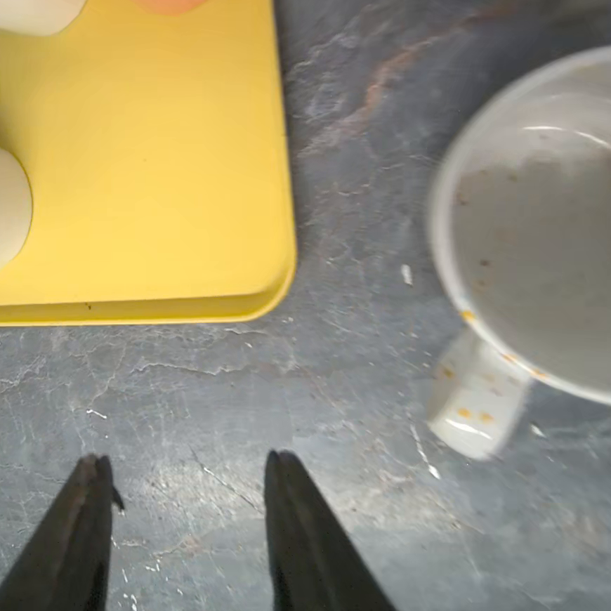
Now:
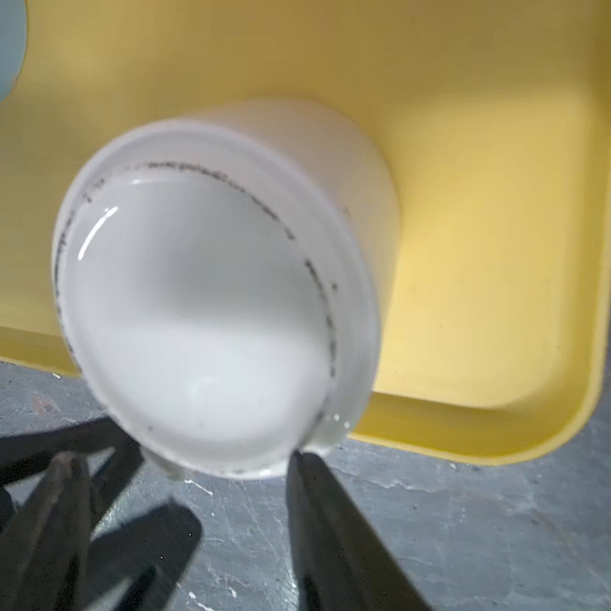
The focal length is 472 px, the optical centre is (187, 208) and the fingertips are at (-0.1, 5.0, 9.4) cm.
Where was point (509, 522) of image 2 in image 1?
[285, 379]
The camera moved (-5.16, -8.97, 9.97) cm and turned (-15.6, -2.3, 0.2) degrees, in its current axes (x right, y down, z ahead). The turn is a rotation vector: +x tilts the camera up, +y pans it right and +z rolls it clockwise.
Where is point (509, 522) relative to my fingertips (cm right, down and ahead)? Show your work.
In image 1: (285, 379)
Lens distortion: small
Corrected for the turn = (285, 379) rotated by (15.6, 2.3, -0.2) degrees = (299, 244)
Parallax in y = 244 - 522 = -278 px
Pixels from centre = 244 - 208 = 36 px
Depth = (focal length * move down - pixels from centre * move ahead) / parallax = (472 * (-8.97) - 36 * 9.97) / (-278) = (-4233.84 - 358.92) / (-278) = -4592.76 / (-278) = 16.5 cm
Right of the camera: about 11.3 cm
Down from the camera: about 10.3 cm
Offset = (right, down, depth) - fingertips = (11.3, 10.3, 16.5) - (-0.1, 5.0, 9.4) = (11.4, 5.3, 7.1) cm
Would closing now pinch that exact spot? no
